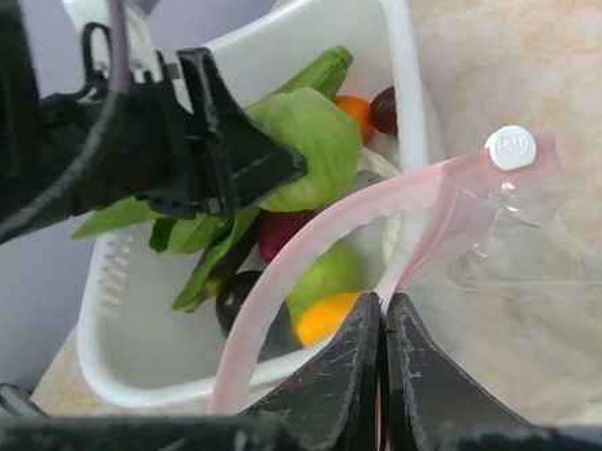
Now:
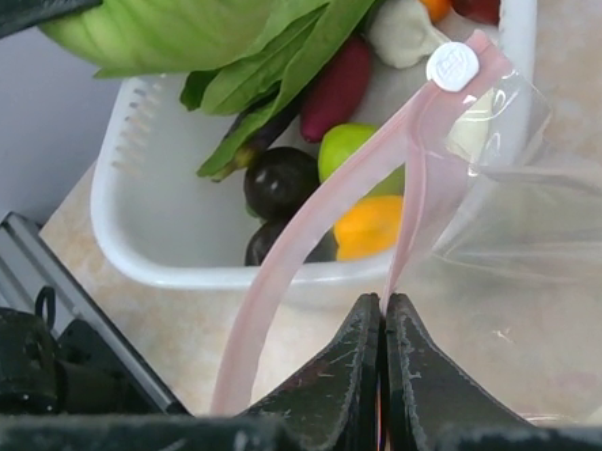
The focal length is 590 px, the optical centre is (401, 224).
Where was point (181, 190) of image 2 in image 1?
[158, 326]
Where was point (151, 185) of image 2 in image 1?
[130, 323]
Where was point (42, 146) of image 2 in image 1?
[28, 314]
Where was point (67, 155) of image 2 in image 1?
[51, 319]
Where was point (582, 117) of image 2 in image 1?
hidden
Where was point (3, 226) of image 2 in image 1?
out of view
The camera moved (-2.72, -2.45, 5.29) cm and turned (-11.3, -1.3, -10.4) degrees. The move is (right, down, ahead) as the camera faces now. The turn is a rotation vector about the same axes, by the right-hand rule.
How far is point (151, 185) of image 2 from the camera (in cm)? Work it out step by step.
In image 1: (130, 323)
Lens distortion: small
With the camera's turn undone = (130, 323) rotated by (11.3, 1.3, 10.4) degrees = (145, 158)
Disparity in y = 158 - 185 = -27 px
Pixels from centre = 158 - 224 = -66 px
Depth = (focal length × move down - pixels from centre × move ahead) / disparity = (590 × (-2.45) - (-66) × 5.29) / (-27) = (-1445.5 - (-349.14)) / (-27) = -1096.36 / (-27) = 40.6 cm
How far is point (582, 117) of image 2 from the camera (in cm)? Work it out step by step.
In image 1: hidden, so can't triangulate
Depth by eye ≈ 43.1 cm
